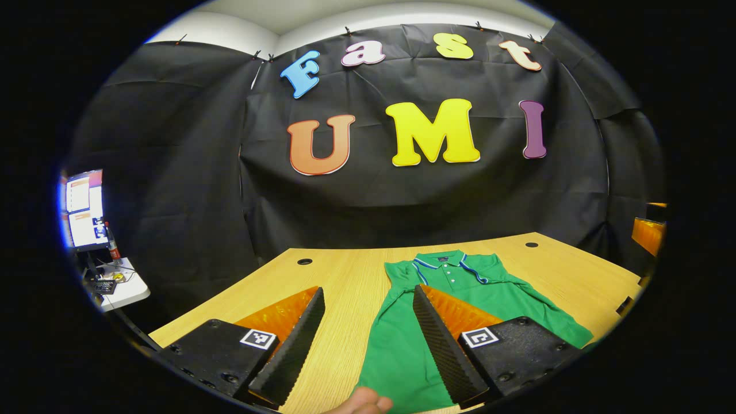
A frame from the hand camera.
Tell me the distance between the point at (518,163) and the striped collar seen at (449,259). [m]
0.524

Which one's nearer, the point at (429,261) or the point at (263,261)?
point at (429,261)

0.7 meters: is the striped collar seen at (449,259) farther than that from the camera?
no

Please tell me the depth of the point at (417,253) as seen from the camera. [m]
0.570

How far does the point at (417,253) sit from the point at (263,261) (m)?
0.675

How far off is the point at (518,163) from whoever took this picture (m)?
0.531

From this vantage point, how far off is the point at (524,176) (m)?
0.539

